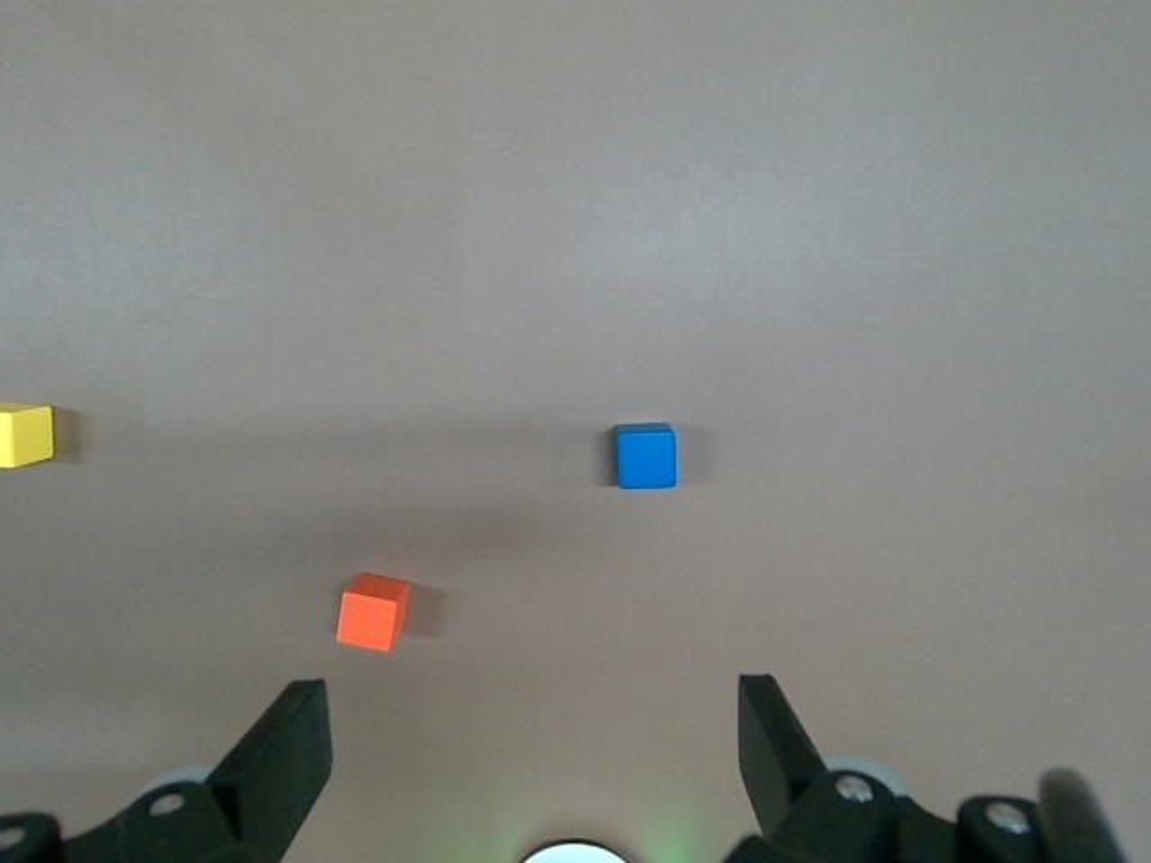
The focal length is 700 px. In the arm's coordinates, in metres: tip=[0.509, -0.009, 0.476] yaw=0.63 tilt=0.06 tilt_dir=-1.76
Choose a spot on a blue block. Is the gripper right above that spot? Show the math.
Blue block: at (644, 444)
Going straight down, the gripper lands at: (587, 416)
Error right in the picture ≈ 0.049 m
Error up in the picture ≈ -0.019 m
Picture right, in the arm's axes = (cos(yaw), sin(yaw)) = (cos(0.63), sin(0.63)) = (0.808, 0.589)
Picture up, in the arm's axes = (-sin(yaw), cos(yaw)) = (-0.589, 0.808)
Move = error right * picture right + error up * picture up = 0.049 * (0.808, 0.589) + (-0.019) * (-0.589, 0.808) = (0.051, 0.014) m
Target = tip + move = (0.509, -0.009) + (0.051, 0.014) = (0.560, 0.005) m
Distance to move = sqrt(0.051^2 + 0.014^2) = 0.053 m
Lined up (within 0.02 m)? 0.053 >= 0.02, so no
